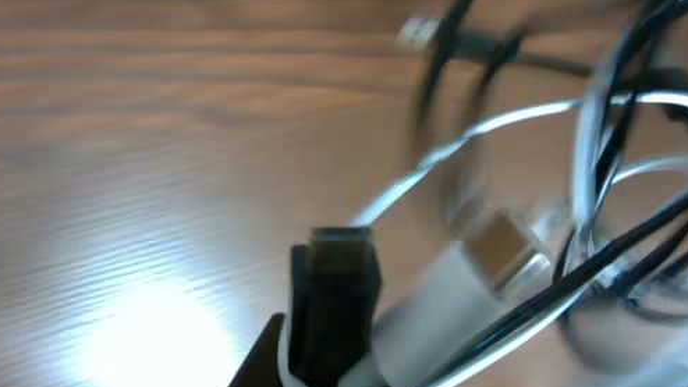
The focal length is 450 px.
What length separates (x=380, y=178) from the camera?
28.2cm

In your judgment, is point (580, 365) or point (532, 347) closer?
point (532, 347)

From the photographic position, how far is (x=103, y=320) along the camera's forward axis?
21.9 centimetres

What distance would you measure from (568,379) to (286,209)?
0.33m

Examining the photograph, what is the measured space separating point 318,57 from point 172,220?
0.12 m

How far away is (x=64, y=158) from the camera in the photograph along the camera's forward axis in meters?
0.19

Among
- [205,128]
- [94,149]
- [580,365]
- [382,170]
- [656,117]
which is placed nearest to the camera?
[94,149]

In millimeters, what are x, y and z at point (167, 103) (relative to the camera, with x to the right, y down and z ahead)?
(-84, -43, 210)

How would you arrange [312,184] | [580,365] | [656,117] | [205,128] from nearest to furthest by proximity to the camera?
[205,128]
[312,184]
[656,117]
[580,365]

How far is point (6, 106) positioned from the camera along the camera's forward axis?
17.9cm

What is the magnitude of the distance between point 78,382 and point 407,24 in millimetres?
262

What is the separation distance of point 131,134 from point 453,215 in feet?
0.70

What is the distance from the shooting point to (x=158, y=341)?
23.5 cm

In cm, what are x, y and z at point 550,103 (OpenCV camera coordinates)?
(15.3, -6.7, 34.2)

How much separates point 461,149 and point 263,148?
14.0 cm

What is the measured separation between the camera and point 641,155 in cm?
40.3

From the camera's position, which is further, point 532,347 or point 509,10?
point 532,347

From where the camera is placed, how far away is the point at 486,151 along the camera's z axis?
321 mm

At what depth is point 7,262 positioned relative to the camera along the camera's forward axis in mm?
192

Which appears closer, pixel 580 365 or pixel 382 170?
pixel 382 170

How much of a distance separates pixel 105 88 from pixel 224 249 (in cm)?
10.0

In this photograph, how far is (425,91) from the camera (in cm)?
28.3

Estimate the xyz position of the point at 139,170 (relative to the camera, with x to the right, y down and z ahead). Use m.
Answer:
(-0.098, -0.011, 0.211)
